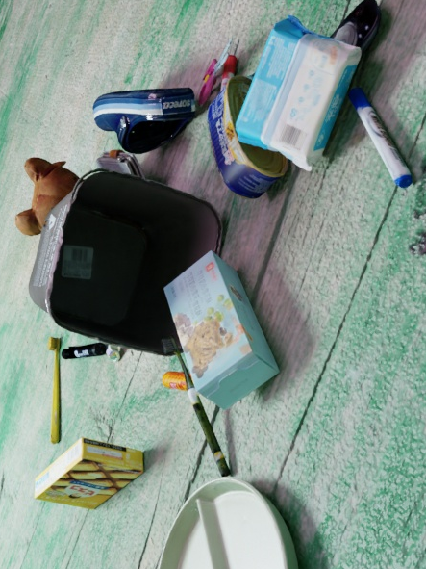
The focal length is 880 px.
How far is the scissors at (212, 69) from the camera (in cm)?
115.9
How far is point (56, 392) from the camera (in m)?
1.387
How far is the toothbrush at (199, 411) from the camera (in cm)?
97.3
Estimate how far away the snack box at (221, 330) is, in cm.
95.4
